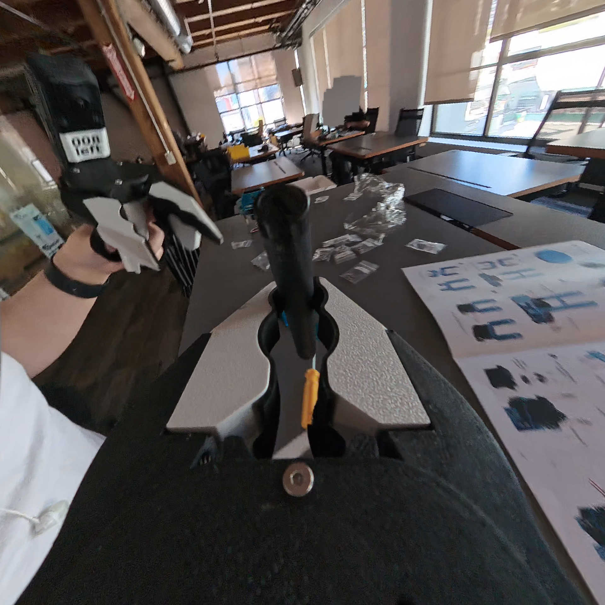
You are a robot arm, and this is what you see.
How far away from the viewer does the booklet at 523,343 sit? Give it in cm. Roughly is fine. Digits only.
29
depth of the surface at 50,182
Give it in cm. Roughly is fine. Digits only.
310
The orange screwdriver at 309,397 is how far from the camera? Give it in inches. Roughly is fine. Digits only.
11
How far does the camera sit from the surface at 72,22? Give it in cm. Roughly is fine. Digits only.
425
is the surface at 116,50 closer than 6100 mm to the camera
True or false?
true
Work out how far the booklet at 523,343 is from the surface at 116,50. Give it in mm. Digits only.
4107
